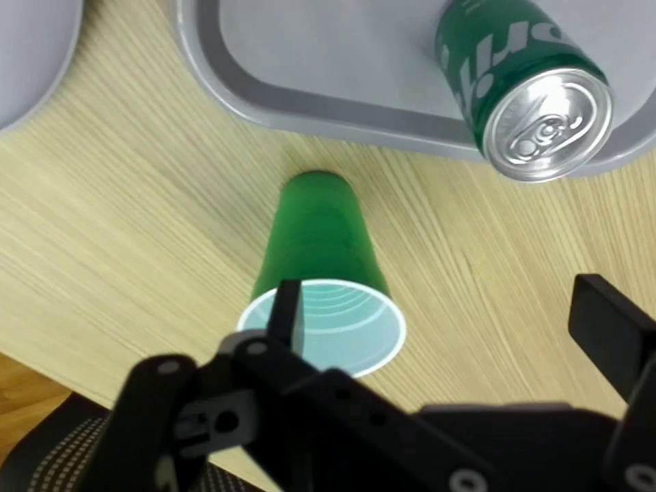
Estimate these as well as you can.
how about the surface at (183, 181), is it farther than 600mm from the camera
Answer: no
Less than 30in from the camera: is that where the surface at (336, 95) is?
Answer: yes
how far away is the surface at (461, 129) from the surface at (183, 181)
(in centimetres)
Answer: The distance is about 19cm.
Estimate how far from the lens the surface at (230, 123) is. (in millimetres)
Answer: That's 314mm.
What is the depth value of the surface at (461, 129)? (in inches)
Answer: The depth is 12in.
